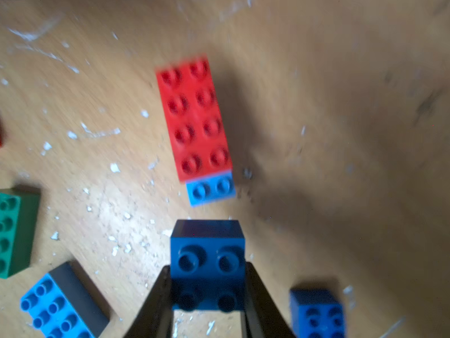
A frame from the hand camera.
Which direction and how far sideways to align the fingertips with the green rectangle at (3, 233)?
Left 16.4 centimeters
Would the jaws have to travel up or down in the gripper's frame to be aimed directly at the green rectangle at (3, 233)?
Down
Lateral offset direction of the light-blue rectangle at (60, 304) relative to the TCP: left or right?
Left
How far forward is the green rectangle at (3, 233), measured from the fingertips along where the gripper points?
5.5 centimeters
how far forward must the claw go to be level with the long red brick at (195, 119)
4.6 centimeters
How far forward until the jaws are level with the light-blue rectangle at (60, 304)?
2.6 centimeters
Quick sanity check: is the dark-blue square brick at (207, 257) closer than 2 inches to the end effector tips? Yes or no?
Yes
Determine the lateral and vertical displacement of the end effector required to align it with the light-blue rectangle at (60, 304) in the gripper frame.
Left 11.0 centimeters and down 7.0 centimeters
